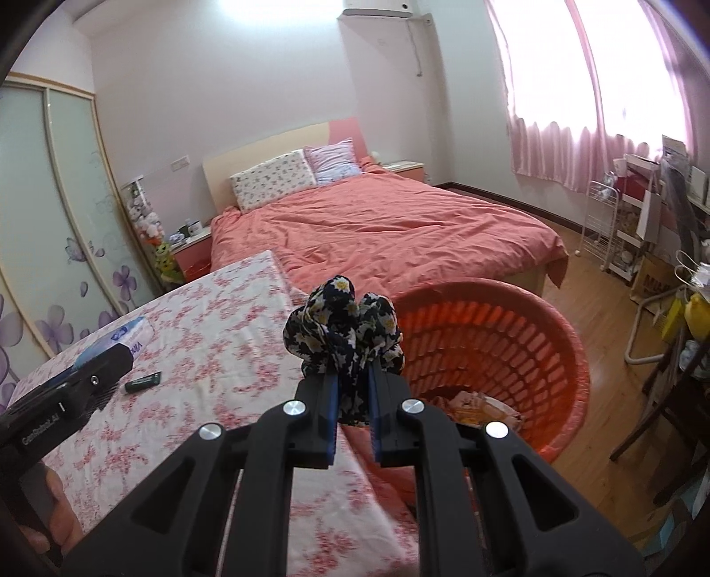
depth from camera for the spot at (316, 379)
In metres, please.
0.09 m.
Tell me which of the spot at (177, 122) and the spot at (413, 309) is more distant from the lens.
The spot at (177, 122).
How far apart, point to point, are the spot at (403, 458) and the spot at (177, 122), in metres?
2.73 m.
